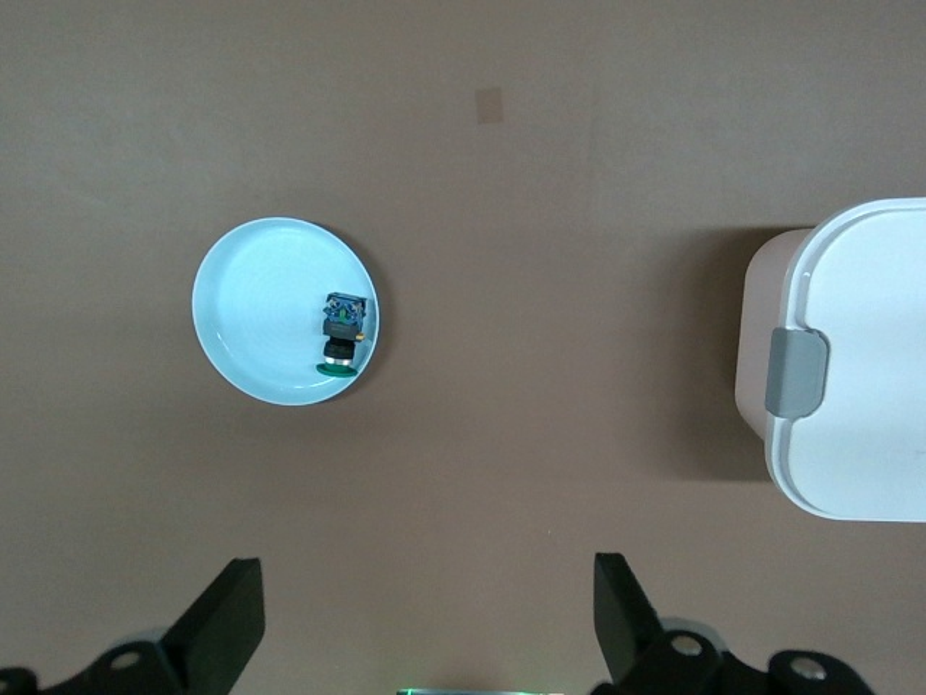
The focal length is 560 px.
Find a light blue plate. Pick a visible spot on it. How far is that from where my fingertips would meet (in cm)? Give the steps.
Where the fingertips would meet: pixel (432, 565), depth: about 16.4 cm
Light blue plate: pixel (268, 275), depth: about 55.5 cm
Ahead = object depth - fingertip depth = 55.5 - 16.4 = 39.1 cm
Right of the fingertips: about -18.7 cm
Down from the fingertips: about -13.9 cm
Distance = sqrt(ahead^2 + right^2 + down^2) = sqrt(39.1^2 + (-18.7)^2 + (-13.9)^2) = 45.5 cm
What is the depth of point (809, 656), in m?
0.097
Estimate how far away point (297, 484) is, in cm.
60.5
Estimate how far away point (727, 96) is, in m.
0.497
